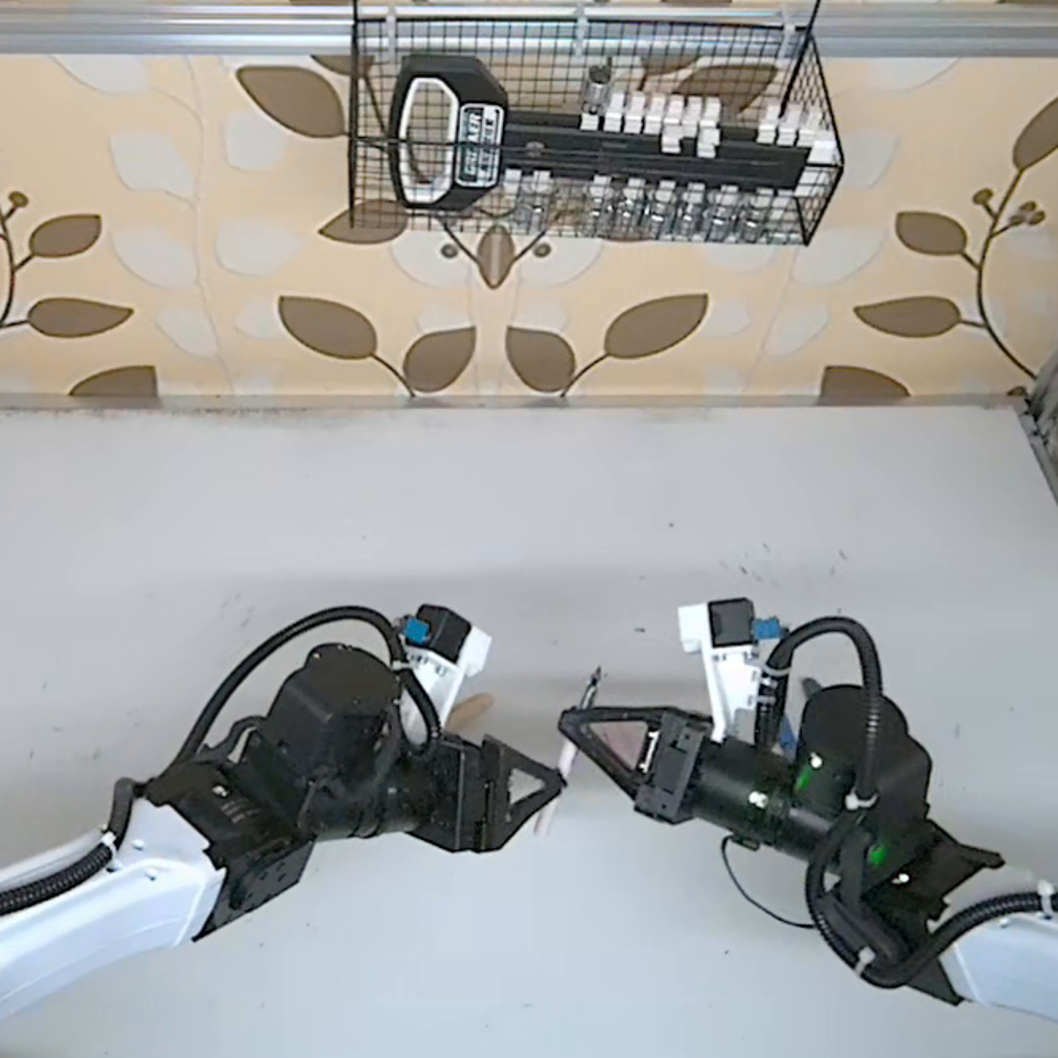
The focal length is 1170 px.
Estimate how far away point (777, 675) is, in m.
0.747
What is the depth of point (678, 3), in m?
0.931
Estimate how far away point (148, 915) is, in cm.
56.0
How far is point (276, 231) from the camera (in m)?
1.096
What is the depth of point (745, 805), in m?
0.715
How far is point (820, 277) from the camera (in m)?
1.135
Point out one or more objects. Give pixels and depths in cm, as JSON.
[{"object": "black white tool in basket", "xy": [454, 134], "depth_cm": 84.6}]
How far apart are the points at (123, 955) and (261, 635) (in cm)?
26.6
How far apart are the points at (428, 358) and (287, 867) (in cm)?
69.1
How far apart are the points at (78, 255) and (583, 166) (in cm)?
51.4
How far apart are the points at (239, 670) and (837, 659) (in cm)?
55.9
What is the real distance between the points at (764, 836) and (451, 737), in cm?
20.0
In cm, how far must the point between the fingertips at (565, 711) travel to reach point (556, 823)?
7.5
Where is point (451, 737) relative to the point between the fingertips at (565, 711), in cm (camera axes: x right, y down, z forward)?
-8.0, 0.7, -5.9
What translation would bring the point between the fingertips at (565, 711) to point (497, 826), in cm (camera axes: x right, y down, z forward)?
-5.2, 5.9, -7.6
